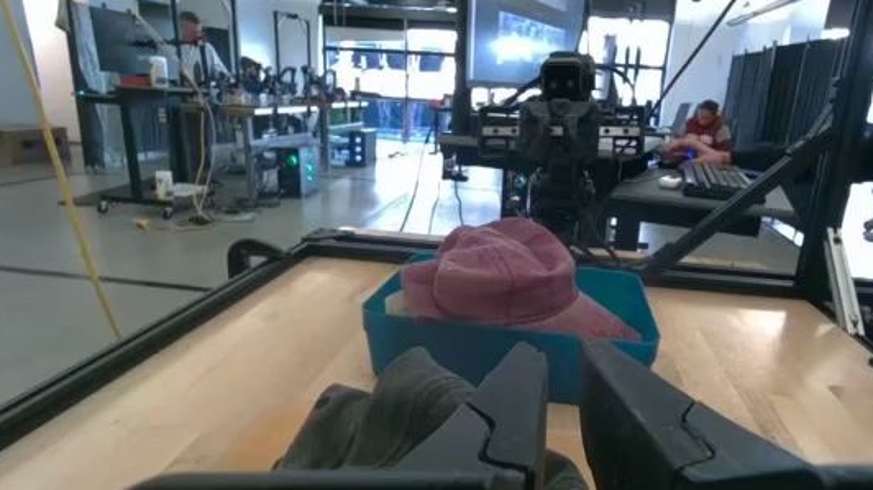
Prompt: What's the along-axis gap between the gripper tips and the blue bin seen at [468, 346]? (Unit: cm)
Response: 29.1 cm

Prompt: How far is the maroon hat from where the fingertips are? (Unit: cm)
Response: 31.9 cm

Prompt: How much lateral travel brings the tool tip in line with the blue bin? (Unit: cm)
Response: Left: 4.4 cm

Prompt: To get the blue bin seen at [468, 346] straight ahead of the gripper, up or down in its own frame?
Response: Down

